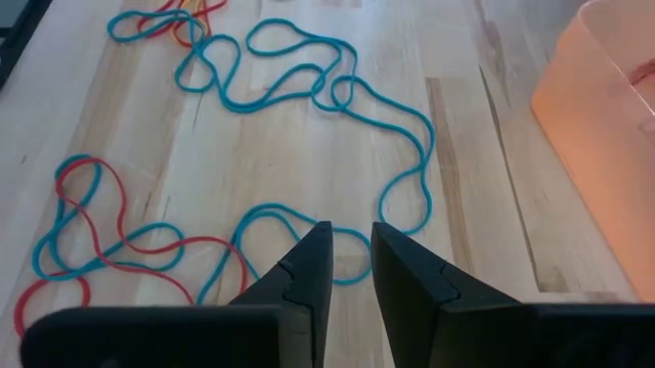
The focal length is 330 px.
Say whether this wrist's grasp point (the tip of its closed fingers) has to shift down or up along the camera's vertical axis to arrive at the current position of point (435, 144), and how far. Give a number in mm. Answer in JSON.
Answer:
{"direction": "up", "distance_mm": 43}

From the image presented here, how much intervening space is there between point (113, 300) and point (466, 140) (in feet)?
0.769

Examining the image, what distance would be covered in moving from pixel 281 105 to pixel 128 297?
0.152 m

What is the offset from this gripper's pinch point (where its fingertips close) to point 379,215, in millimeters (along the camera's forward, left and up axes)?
(91, -22, -2)

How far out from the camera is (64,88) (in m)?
0.247

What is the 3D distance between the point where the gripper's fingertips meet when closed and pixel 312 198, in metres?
0.099

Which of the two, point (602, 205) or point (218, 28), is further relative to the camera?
point (218, 28)

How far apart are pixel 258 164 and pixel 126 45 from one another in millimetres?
160

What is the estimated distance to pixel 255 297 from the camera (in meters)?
0.060

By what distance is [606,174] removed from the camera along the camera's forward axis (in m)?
0.183

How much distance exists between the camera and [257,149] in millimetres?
222

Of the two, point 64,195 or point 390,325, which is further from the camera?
point 64,195

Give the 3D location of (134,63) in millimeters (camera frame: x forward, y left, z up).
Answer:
(258, 148, 92)

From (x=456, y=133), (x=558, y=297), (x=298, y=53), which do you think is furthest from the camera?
(x=298, y=53)

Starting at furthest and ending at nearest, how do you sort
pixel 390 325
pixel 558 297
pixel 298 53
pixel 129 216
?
pixel 298 53, pixel 129 216, pixel 558 297, pixel 390 325

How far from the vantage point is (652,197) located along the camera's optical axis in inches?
6.26

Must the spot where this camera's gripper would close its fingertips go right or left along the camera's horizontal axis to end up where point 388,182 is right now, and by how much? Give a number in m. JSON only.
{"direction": "right", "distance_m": 0.029}

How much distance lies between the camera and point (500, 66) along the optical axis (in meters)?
0.255

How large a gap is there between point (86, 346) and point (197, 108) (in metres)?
0.225

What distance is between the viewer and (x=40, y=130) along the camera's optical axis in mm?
230

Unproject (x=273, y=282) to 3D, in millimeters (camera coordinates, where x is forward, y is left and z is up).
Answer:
(66, 10, -20)

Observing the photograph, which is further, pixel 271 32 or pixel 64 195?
pixel 271 32

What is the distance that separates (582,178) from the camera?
20.1cm

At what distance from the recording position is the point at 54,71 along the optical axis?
0.255 m

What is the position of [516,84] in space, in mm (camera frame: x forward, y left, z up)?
(247, -142, 73)

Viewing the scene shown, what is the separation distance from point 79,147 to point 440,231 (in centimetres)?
24.1

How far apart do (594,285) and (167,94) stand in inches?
11.70
